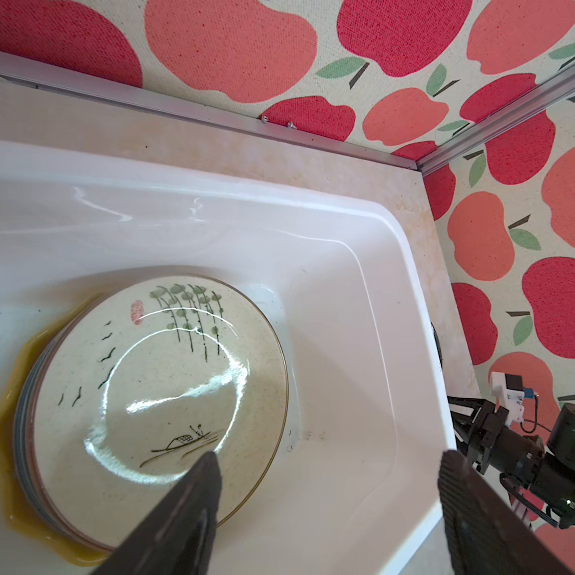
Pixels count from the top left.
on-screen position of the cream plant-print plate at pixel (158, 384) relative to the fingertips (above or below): Above.
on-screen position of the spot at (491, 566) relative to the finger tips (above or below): Below.
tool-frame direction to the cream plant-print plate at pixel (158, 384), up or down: Down.
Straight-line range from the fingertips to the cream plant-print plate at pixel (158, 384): 201 millimeters.
